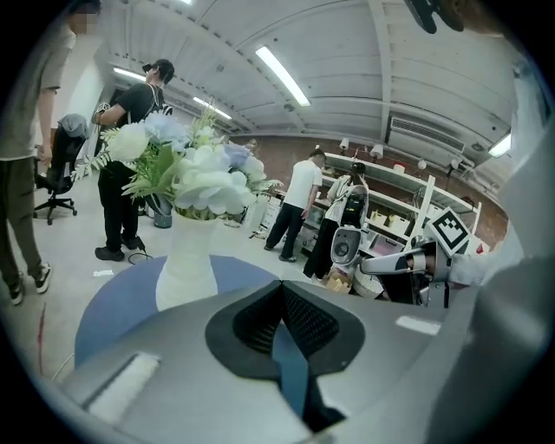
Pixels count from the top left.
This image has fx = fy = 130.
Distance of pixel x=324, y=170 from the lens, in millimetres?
About 2291 millimetres

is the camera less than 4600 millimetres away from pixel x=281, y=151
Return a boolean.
True

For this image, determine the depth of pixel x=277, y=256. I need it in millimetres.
About 1949 millimetres

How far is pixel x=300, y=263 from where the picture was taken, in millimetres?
About 1962 millimetres

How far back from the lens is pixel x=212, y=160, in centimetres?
About 10.0 centimetres

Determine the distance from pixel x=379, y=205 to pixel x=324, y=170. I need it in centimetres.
About 117.6 centimetres

